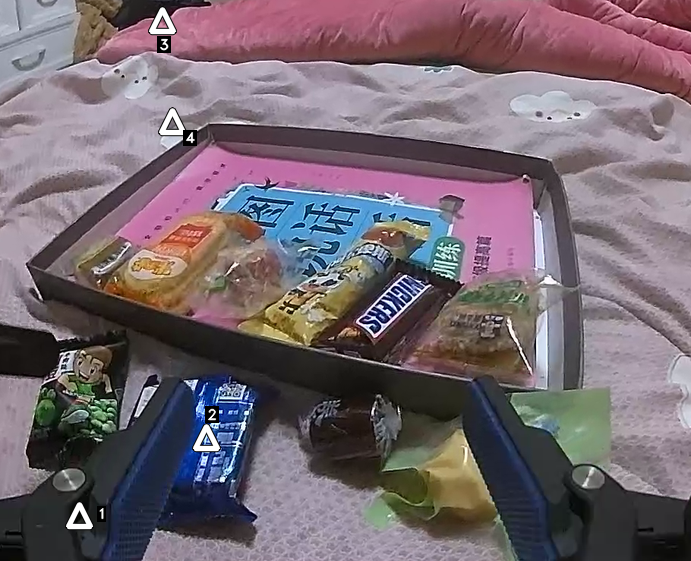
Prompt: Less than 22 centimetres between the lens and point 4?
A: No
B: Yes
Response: A

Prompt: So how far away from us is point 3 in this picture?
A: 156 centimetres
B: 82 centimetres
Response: B

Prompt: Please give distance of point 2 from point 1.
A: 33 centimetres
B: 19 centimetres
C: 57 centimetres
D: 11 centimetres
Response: D

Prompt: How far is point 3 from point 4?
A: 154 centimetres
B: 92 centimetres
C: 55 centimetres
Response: C

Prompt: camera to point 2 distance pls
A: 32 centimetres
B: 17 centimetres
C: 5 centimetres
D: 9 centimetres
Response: B

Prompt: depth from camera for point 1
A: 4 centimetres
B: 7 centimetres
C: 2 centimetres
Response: B

